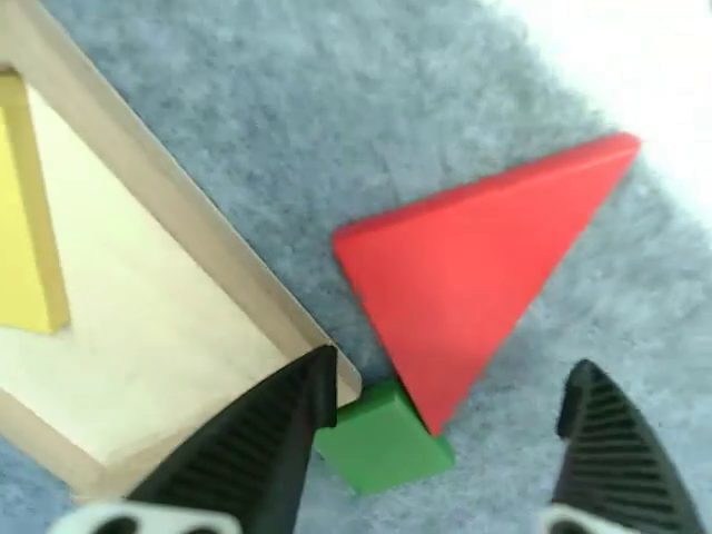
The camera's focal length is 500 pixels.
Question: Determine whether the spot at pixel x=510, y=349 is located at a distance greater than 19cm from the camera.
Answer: No

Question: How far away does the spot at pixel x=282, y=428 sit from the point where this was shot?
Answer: About 9.6cm

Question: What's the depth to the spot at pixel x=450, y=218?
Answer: About 11.0cm

